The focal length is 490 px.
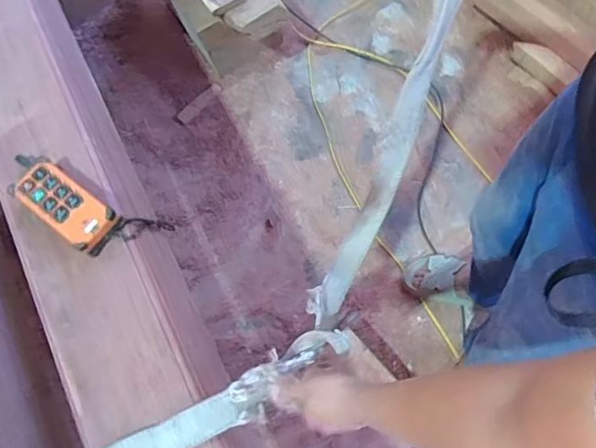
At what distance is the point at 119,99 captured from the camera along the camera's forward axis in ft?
5.452

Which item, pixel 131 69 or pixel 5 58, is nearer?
pixel 5 58

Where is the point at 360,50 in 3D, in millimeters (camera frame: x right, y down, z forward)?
(220, -609, 1687)

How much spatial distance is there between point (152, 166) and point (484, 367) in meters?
1.338

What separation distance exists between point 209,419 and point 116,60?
4.557 ft

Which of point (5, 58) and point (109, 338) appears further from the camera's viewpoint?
point (5, 58)

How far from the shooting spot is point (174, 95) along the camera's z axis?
5.498 feet

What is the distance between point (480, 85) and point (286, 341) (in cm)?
103.4

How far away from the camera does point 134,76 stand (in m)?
1.687

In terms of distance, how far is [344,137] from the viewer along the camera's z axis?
1.563 m

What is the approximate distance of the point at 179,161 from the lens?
5.248ft

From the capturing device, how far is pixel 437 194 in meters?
1.470

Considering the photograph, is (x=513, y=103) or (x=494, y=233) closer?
(x=494, y=233)

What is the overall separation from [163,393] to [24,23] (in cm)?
76.1

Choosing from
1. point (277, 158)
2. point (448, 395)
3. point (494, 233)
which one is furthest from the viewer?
point (277, 158)

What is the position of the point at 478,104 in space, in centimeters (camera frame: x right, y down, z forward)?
(60.0, -39.7, 156.4)

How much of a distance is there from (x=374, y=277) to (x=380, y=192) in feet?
1.945

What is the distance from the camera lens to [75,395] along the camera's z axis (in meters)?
0.733

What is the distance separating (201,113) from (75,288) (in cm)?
96.0

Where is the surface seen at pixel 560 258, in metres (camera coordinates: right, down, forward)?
(0.340, 0.045, 0.610)

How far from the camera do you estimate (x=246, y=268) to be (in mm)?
1472

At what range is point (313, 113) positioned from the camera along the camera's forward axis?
1.596 meters

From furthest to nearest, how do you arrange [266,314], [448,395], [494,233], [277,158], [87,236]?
1. [277,158]
2. [266,314]
3. [494,233]
4. [87,236]
5. [448,395]
